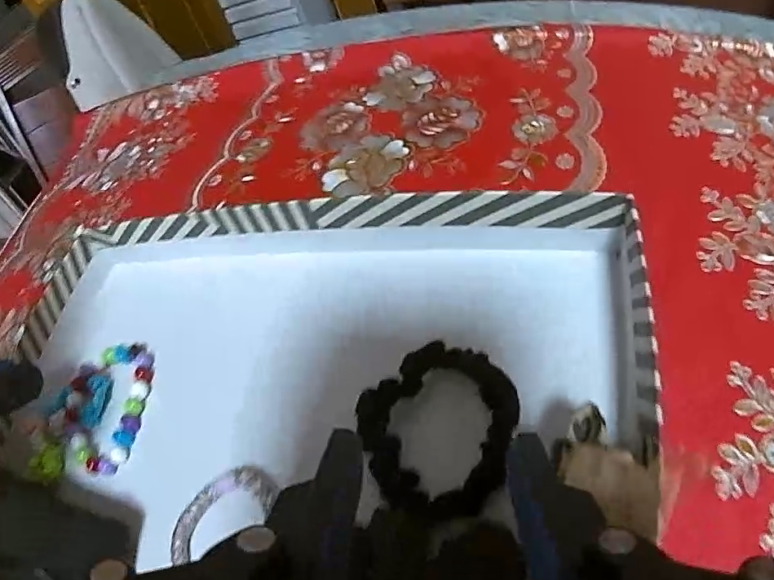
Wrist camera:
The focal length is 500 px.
the black scrunchie at (400, 486)_width	6.2 centimetres
depth of the black scrunchie at (400, 486)	17.2 centimetres
